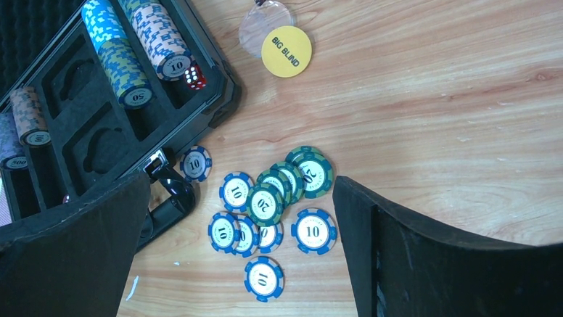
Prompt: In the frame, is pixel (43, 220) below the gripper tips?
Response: Yes.

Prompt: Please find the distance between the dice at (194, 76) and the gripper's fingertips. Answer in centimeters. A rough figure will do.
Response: roughly 17 centimeters

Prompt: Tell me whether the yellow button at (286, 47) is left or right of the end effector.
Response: For the yellow button at (286, 47), it's right.

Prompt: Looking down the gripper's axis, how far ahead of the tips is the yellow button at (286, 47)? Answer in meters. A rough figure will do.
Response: 0.17 meters ahead.

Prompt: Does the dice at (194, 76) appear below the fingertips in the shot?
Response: No.

